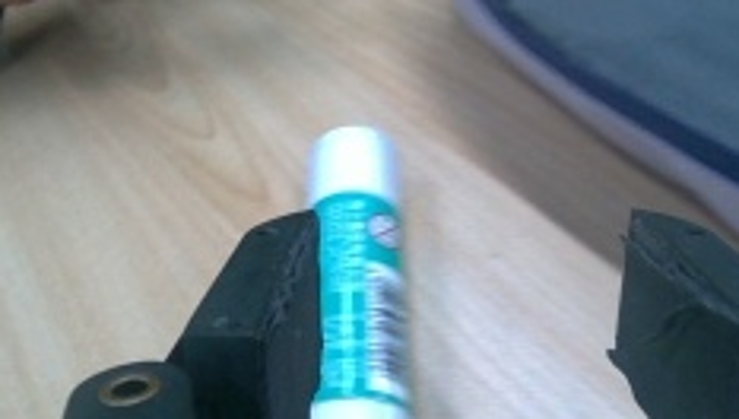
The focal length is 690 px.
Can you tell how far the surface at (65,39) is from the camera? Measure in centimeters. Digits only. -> 29.9
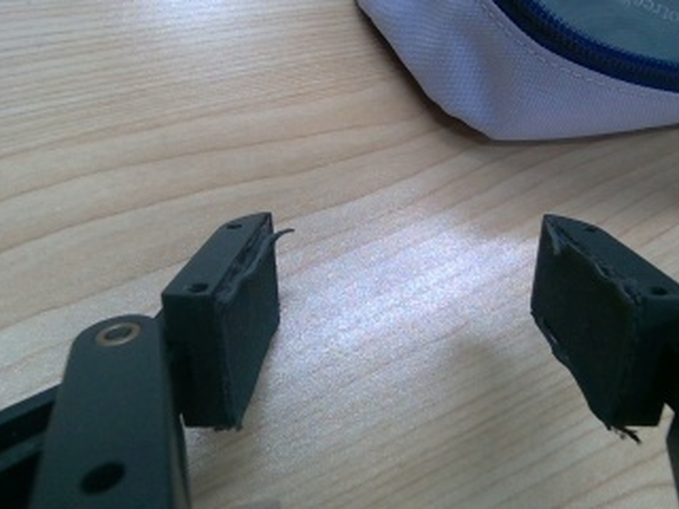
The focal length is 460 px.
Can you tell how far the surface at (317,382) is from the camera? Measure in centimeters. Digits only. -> 10.3
